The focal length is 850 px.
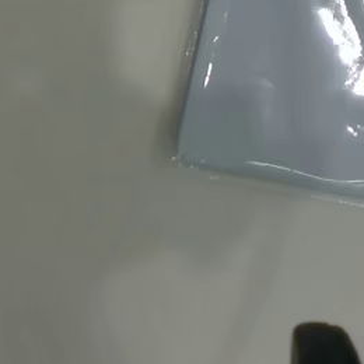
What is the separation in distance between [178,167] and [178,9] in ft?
0.188

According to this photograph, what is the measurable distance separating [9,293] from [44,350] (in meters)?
0.026

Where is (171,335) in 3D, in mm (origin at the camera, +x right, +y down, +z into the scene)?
(-4, 59, 329)

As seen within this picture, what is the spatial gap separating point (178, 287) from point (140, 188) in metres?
0.042

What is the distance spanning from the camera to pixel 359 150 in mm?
327

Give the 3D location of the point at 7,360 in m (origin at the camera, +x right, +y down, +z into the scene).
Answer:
(-0.065, 0.066, 0.319)

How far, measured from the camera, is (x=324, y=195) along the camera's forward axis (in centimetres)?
32.9

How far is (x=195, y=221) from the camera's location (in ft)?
1.056

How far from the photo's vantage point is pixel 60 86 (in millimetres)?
304

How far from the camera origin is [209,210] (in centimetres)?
32.2

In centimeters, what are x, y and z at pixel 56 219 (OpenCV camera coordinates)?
(-4.6, 1.4, 31.2)

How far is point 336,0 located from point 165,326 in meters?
0.138

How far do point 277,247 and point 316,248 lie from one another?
1.6 centimetres

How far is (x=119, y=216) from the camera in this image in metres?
0.316

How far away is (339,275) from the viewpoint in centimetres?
33.7

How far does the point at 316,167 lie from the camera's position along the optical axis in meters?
0.326

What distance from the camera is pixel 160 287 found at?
1.064ft

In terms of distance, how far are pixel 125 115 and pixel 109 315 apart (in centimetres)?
7.6
